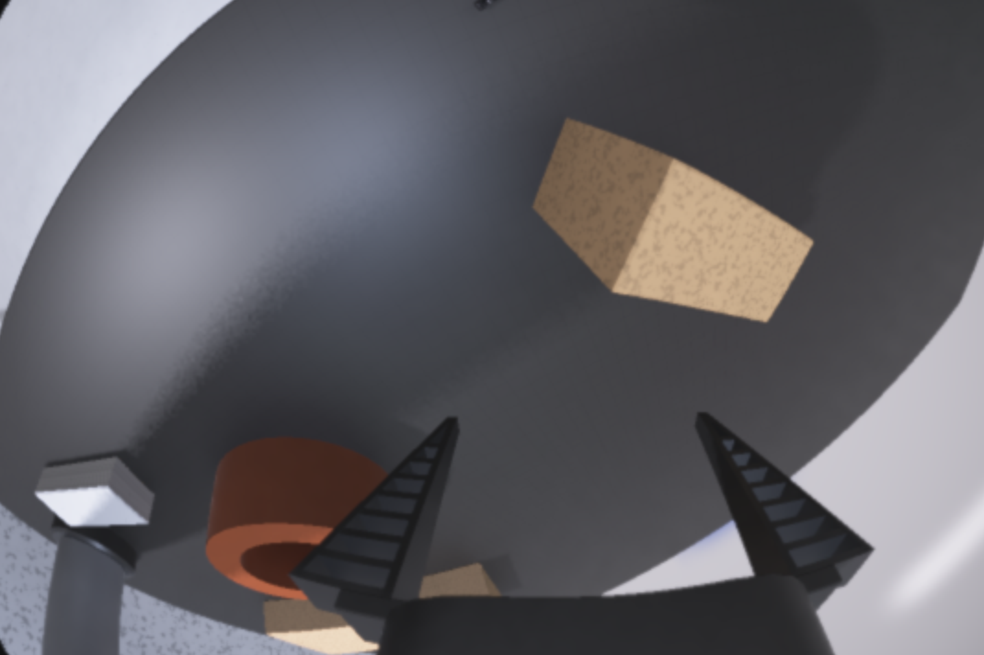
from the fingertips, is the spot at x=582, y=540 under 10cm away
A: No B: Yes
Answer: A: No
How far must I translate sideways so my jaws align with the box seen at x=666, y=227?
Answer: Right 1.7cm.
Distance the end effector must still advance to draw even with the spot at x=403, y=172?
Answer: 0.8cm.
